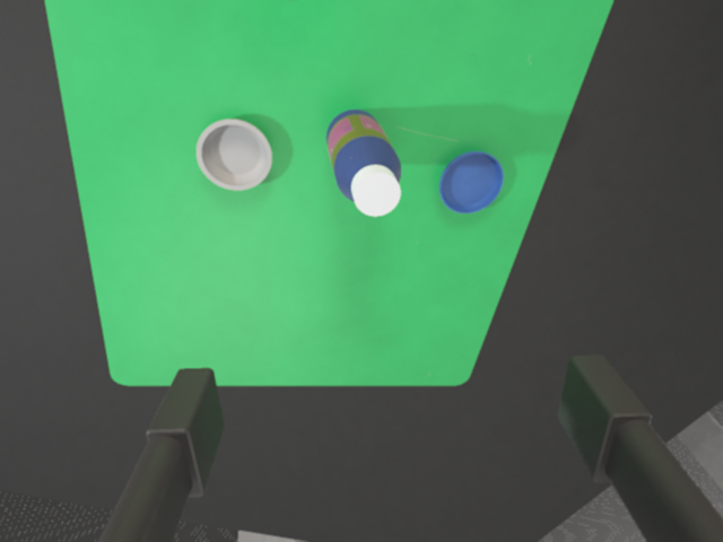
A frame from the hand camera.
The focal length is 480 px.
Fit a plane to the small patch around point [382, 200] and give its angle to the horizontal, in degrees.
0°
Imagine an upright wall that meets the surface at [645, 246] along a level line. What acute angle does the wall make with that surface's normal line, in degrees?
0°
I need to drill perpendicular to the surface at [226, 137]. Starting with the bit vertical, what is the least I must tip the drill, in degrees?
0°
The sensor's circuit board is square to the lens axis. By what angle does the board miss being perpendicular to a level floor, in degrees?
55°
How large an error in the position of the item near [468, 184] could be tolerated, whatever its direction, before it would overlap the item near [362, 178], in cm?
6.0 cm
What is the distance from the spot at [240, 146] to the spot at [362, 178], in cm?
13.8 cm
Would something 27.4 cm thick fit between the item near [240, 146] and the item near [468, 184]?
No
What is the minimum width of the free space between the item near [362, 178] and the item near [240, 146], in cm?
4.5 cm
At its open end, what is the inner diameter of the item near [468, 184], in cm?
5.5 cm
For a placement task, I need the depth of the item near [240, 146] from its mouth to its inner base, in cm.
1.1 cm
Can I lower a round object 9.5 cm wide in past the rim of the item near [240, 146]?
No
